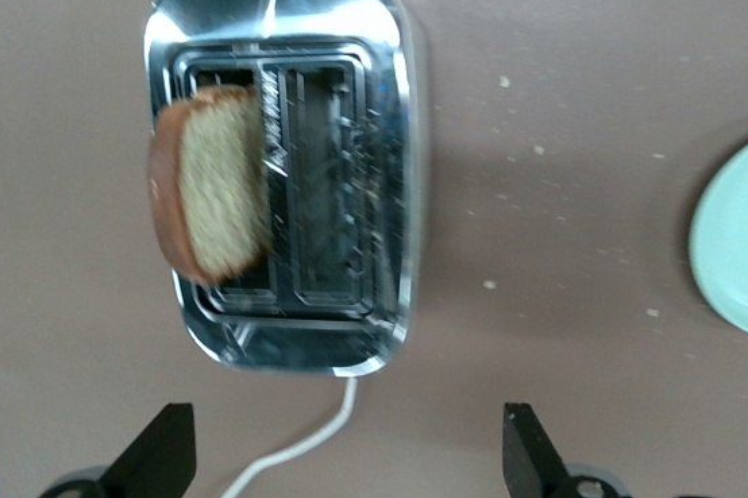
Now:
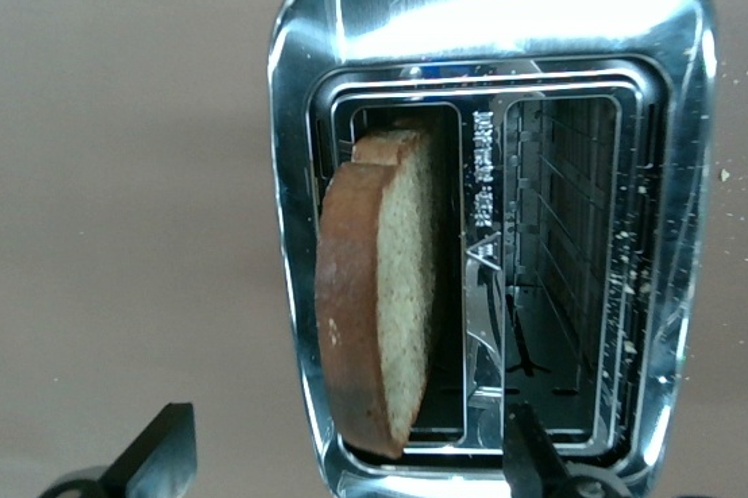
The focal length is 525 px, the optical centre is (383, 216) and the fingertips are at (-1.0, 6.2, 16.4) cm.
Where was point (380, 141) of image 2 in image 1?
[207, 88]
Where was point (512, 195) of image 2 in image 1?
[293, 127]
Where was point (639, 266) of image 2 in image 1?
[374, 177]
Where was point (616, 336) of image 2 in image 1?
[363, 225]
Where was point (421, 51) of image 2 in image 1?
[231, 35]
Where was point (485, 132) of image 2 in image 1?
[270, 86]
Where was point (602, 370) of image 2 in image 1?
[358, 249]
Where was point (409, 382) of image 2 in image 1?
[223, 242]
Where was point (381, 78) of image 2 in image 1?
[210, 51]
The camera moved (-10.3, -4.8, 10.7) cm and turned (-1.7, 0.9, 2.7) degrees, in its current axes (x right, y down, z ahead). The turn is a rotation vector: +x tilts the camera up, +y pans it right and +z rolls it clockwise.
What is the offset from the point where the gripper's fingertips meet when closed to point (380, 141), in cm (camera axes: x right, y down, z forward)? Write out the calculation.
Match in image 1: (207, 88)
Lens distortion: small
Without the rotation = (207, 88) rotated by (1.7, -0.9, -2.7) degrees = (190, 79)
Disparity in x = 190 − 380 = -190 px
Pixels from centre = 190 − 383 = -193 px
Depth = (focal length × move right − pixels from centre × move ahead) / disparity = (525 × (-10.3) − (-193) × 10.7) / (-190) = (-5407.5 − (-2065.1)) / (-190) = -3342.4 / (-190) = 17.6 cm
Right of the camera = (x − centre x) × depth / focal length = (380 − 383) × 17.6 / 525 = -0.1 cm
Down from the camera = (y − centre y) × depth / focal length = (141 − 216) × 17.6 / 525 = -2.5 cm
Offset = (right, down, depth) − fingertips = (-0.1, -2.5, 17.6) − (-1.0, 6.2, 16.4) = (0.9, -8.7, 1.2) cm
If I closed now, would that point be between the fingertips? no
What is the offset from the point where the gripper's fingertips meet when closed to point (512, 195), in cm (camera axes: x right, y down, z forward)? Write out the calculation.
Match in image 1: (293, 127)
Lens distortion: small
Without the rotation = (293, 127) rotated by (1.7, -0.9, -2.7) degrees = (279, 115)
Disparity in x = 279 − 512 = -233 px
Pixels from centre = 279 − 383 = -104 px
Depth = (focal length × move right − pixels from centre × move ahead) / disparity = (525 × (-10.3) − (-104) × 10.7) / (-233) = (-5407.5 − (-1112.8)) / (-233) = -4294.7 / (-233) = 18.4 cm
Right of the camera = (x − centre x) × depth / focal length = (512 − 383) × 18.4 / 525 = 4.5 cm
Down from the camera = (y − centre y) × depth / focal length = (195 − 216) × 18.4 / 525 = -0.7 cm
Offset = (right, down, depth) − fingertips = (4.5, -0.7, 18.4) − (-1.0, 6.2, 16.4) = (5.5, -6.9, 2.0) cm
If I closed now, would that point be between the fingertips? no
